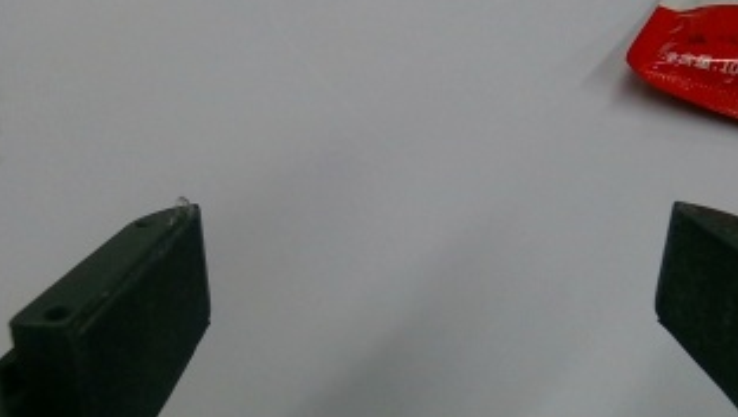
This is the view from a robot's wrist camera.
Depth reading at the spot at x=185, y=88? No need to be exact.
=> ~9 in
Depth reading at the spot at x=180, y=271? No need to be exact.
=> ~3 in
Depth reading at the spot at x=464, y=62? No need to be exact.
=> ~9 in
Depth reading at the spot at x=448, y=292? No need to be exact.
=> ~7 in
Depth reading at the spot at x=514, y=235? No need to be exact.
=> ~7 in
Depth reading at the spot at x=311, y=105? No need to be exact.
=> ~9 in
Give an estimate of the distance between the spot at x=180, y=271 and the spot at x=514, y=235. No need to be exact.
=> ~5 in
